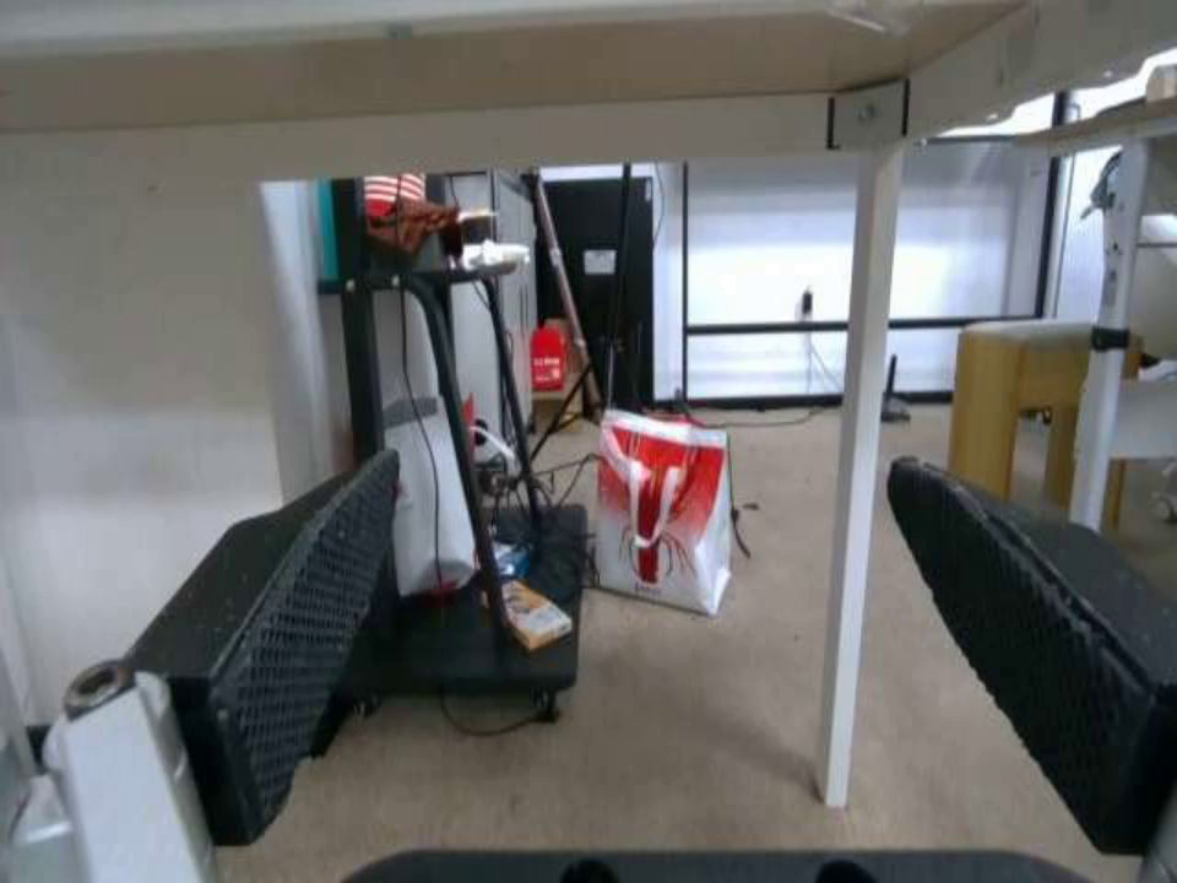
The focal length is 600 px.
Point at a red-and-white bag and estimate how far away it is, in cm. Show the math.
Position in the image: (663, 494)
Edge pixels: (598, 510), (730, 515)
Apparent size = sqrt((730 - 598)^2 + (515 - 510)^2) = 132 px
Actual size ≈ 29.8 cm
Depth = focal length * actual size / apparent size = 600 * 29.8 / 132 = 135.5 cm
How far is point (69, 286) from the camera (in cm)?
82.9
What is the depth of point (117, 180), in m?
0.689
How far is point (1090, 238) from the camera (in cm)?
246.0
